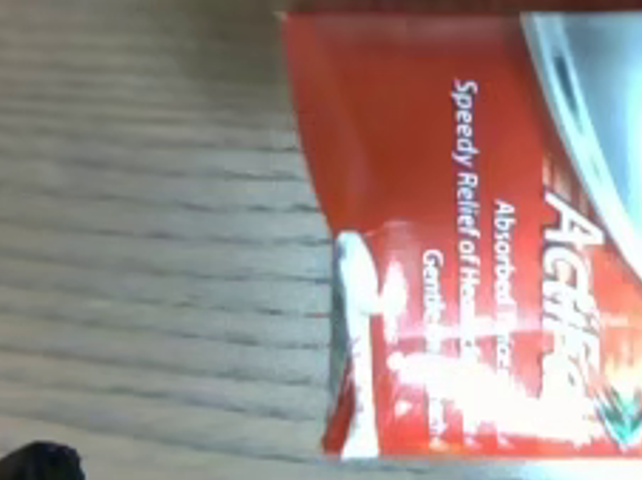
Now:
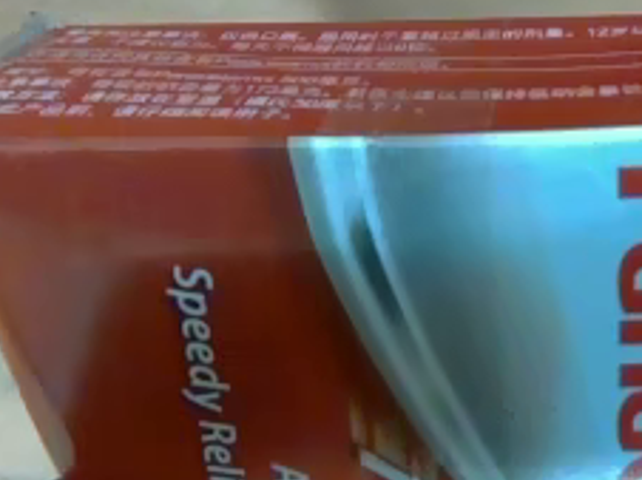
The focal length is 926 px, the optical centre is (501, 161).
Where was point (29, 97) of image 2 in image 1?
moved
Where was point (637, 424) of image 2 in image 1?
moved
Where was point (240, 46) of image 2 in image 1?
moved
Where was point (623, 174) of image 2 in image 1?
moved
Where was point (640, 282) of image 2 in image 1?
moved
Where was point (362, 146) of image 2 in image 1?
moved
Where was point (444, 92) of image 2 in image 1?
moved
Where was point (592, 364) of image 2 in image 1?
moved
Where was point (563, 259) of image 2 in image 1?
moved
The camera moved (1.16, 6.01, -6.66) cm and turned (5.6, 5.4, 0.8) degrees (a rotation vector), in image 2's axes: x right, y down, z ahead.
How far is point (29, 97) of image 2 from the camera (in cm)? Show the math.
Same point in image 1: it moved, so can't triangulate
Depth ≈ 6.6 cm
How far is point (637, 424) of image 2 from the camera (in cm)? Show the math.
Same point in image 1: it moved, so can't triangulate
Depth ≈ 6.5 cm
